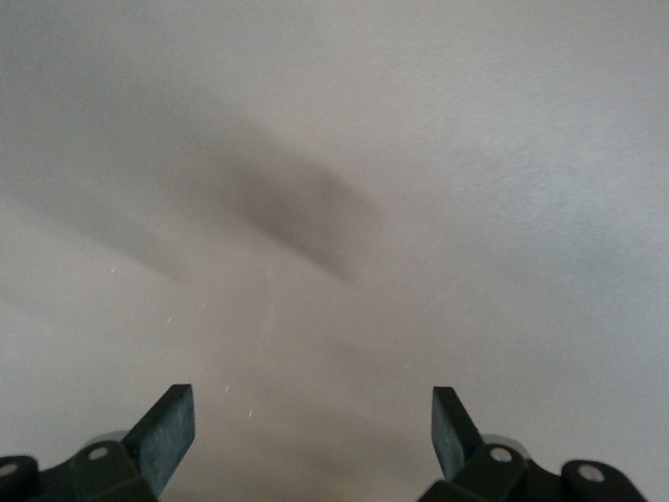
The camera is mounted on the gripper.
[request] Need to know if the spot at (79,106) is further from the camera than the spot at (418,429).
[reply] No
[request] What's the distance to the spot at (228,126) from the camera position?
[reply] 19.1 centimetres
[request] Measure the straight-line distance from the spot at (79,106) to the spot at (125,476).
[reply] 17.0 centimetres
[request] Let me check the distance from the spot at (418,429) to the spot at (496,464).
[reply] 18.5 centimetres
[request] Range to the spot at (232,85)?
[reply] 18.3 centimetres
